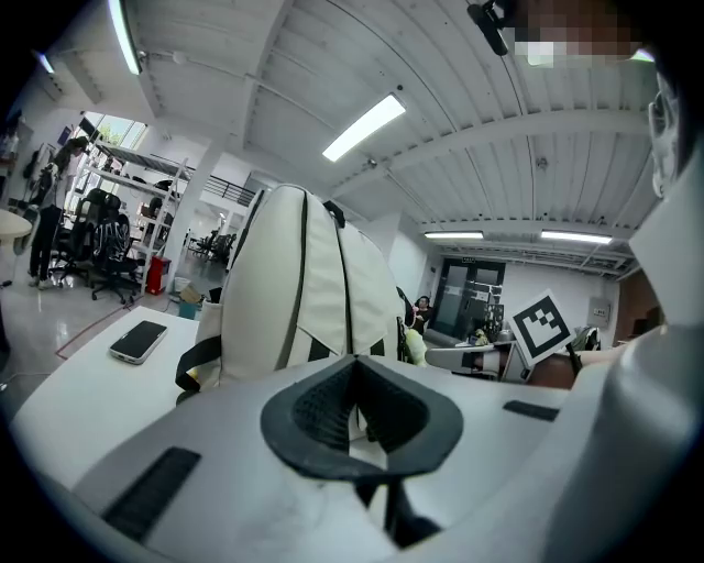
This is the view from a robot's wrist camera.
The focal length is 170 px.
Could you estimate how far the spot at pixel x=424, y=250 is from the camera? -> Approximately 163.9 inches.
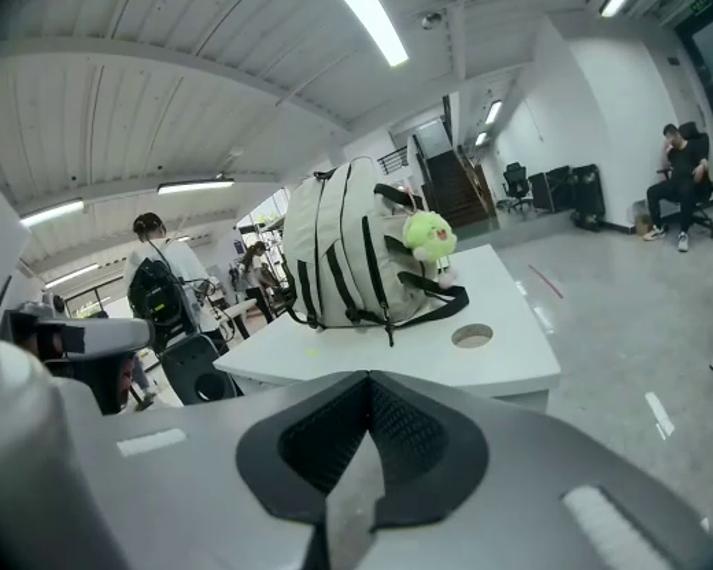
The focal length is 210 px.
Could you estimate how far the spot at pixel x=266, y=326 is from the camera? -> Approximately 29.2 inches.
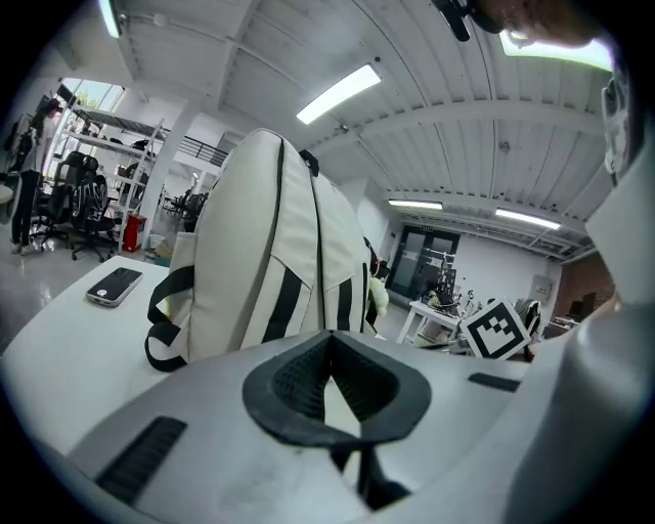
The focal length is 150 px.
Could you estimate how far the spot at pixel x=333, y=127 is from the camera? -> Approximately 82.8 inches.
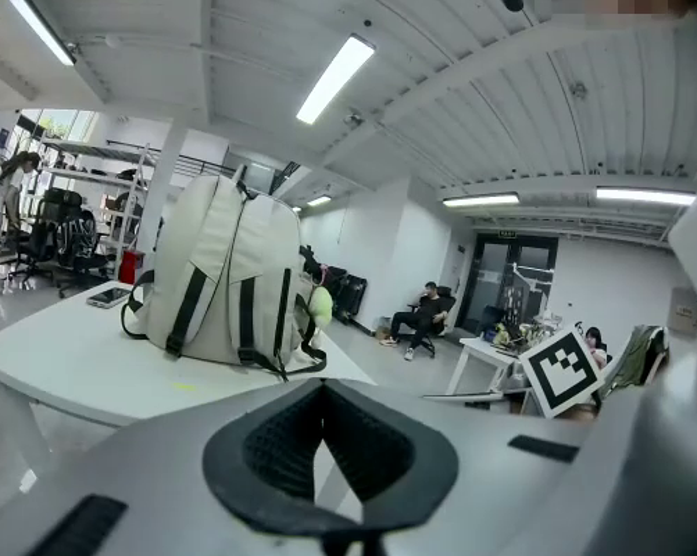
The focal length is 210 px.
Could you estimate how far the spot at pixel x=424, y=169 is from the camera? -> Approximately 125.6 inches.
